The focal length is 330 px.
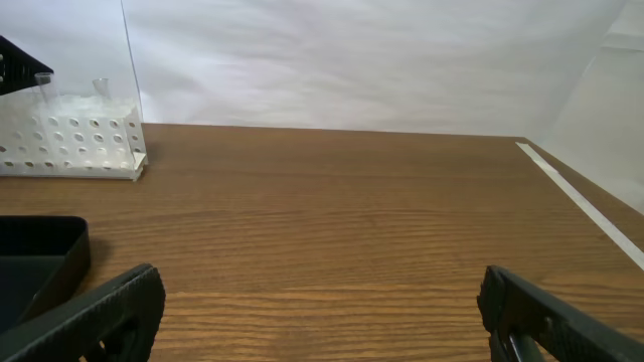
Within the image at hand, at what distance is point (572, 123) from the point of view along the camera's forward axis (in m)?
0.668

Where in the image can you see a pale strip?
(584, 205)

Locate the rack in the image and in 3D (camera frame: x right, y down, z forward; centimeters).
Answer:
(70, 146), at (-31.1, -4.7, 40.8)

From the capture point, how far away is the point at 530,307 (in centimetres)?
7.6

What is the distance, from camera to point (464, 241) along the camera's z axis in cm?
40.0

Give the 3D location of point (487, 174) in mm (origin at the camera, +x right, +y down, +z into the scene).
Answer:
(284, -16, 557)

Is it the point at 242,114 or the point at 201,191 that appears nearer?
the point at 201,191

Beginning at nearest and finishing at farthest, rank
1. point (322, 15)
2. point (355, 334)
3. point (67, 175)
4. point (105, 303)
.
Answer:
point (105, 303), point (355, 334), point (67, 175), point (322, 15)

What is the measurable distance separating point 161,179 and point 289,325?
283 mm

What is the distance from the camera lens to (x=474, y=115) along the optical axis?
2.184ft

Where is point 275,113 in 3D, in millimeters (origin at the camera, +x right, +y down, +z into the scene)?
(-83, -131, 608)

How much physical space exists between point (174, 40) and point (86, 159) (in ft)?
0.758

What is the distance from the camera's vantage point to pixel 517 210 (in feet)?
1.540

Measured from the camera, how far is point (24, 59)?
358 millimetres

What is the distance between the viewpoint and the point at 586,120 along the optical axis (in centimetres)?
64.0

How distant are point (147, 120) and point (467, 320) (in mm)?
577

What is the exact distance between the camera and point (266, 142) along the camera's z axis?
574mm

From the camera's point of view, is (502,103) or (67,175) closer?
(67,175)

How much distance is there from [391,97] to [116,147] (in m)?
0.459
